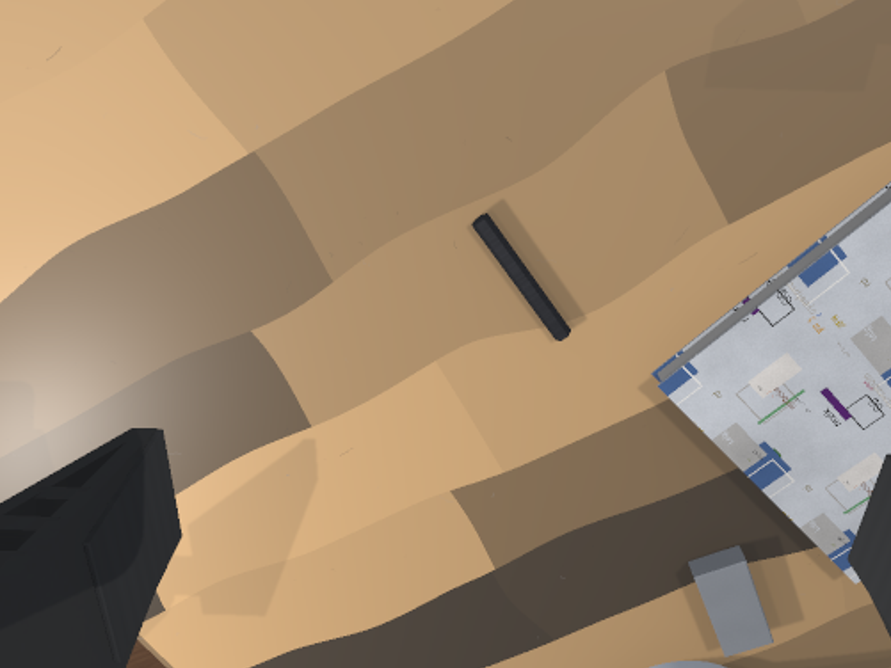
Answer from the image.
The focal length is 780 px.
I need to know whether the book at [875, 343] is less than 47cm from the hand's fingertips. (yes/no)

yes

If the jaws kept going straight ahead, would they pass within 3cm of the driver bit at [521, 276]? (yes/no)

no

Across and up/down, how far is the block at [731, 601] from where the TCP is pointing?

13.0cm right, 21.4cm down

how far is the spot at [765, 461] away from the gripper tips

about 27.9cm

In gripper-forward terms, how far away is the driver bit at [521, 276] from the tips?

about 21.3cm

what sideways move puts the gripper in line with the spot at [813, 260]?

13.0cm right

